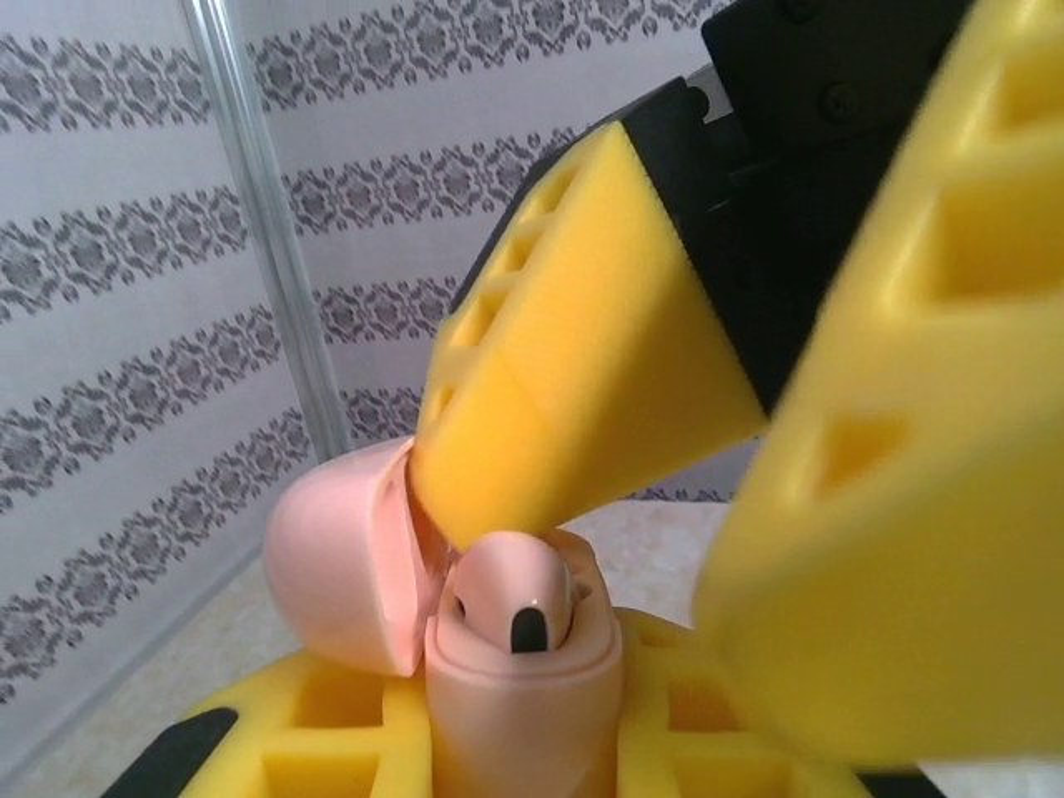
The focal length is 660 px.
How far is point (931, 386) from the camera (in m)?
0.035
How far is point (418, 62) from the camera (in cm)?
64.2
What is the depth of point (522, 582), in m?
0.065
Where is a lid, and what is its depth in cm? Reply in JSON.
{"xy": [356, 561], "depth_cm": 6.1}
